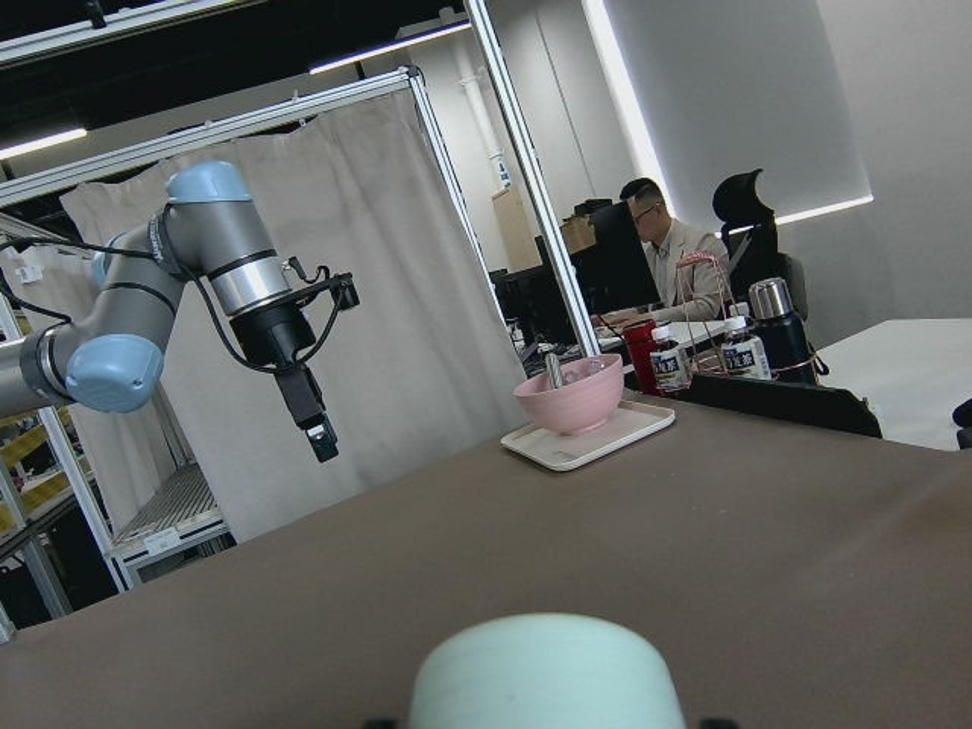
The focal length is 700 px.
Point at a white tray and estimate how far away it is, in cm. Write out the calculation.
Position in the image: (558, 451)
Edges: (521, 454), (674, 416)
Span in the image = √((674 - 521)² + (454 - 416)²) = 158 px
Physical span ≈ 26.8 cm
Depth = focal length × physical span / span in the image = 700 × 26.8 / 158 = 118.7 cm
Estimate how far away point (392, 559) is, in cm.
93.6
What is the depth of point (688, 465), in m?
0.89
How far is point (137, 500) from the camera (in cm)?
228.2
